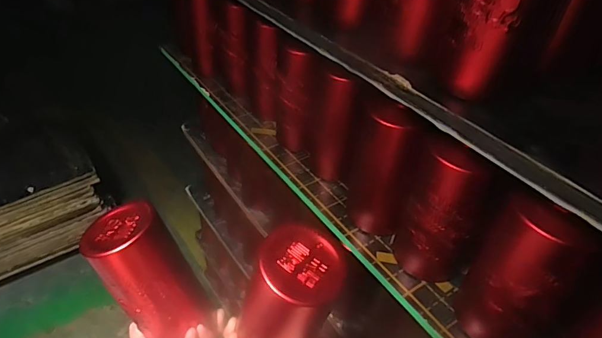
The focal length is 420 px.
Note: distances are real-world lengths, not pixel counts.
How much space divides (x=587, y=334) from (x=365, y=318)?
36.2 cm

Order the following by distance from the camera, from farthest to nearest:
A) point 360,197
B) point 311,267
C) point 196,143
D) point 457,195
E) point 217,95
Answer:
point 196,143 → point 217,95 → point 360,197 → point 457,195 → point 311,267

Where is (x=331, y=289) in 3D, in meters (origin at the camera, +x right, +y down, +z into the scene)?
(0.026, 0.105, 0.369)

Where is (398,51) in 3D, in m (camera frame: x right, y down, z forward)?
(0.102, -0.123, 0.444)

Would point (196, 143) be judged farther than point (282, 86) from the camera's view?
Yes

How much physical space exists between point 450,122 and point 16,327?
1791mm

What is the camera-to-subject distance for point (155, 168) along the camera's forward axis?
77.86 inches

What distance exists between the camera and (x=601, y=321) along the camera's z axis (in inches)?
14.40

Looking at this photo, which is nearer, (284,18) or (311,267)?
(311,267)

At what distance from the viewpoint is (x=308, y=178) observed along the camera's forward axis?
634 mm

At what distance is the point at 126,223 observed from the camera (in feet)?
1.395

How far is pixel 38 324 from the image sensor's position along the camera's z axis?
61.96 inches

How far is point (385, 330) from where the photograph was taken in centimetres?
69.8

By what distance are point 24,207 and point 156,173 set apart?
2.110ft

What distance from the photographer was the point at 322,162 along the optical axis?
63.5 cm

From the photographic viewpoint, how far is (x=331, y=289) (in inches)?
14.51

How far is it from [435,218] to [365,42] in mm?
213

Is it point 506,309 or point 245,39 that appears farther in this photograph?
point 245,39

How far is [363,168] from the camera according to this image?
1.799 feet

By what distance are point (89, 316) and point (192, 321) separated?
1.339 m

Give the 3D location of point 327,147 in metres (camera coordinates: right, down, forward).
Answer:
(0.037, -0.031, 0.612)

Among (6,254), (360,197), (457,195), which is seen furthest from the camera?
(6,254)

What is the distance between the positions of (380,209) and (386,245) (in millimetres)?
51
